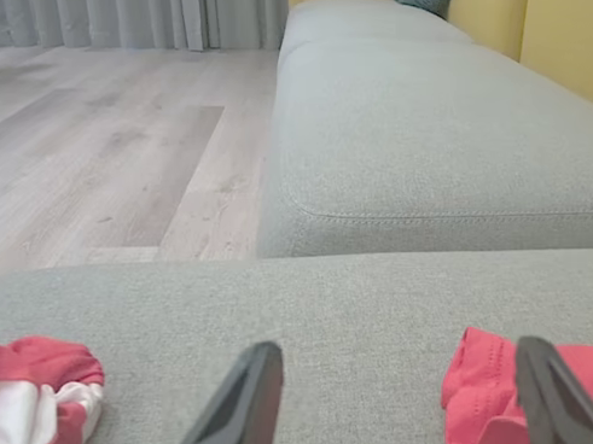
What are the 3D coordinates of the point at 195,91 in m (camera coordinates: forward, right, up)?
(2.683, -0.413, 0.540)

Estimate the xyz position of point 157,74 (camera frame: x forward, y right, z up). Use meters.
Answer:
(3.054, -0.640, 0.687)

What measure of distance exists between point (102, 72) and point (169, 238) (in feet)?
6.345

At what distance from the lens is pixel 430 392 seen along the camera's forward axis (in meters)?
0.275

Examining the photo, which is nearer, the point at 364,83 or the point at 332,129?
the point at 332,129

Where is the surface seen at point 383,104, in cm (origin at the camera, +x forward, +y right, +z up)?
(88.1, 12.8, 17.0)

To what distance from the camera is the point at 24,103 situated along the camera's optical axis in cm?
252.3

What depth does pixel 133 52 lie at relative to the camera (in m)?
3.611

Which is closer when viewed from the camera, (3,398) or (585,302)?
(3,398)

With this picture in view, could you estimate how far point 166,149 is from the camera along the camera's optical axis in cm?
194.6

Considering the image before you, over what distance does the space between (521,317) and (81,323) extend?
0.261 m

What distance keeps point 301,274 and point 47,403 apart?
0.203m

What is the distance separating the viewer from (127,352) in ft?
1.086

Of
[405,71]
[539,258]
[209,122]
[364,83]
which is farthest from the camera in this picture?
[209,122]

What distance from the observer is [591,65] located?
1134mm

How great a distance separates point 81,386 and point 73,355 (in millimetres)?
17

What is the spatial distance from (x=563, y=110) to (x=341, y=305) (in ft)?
2.284

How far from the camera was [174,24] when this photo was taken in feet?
12.083

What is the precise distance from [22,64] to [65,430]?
133.06 inches

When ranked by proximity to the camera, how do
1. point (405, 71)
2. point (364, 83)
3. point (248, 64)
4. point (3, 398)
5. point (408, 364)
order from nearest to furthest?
point (3, 398) → point (408, 364) → point (364, 83) → point (405, 71) → point (248, 64)

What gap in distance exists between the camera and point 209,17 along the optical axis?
3690 millimetres

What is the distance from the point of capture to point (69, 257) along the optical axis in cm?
128.1

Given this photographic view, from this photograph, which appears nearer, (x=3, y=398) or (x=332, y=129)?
(x=3, y=398)
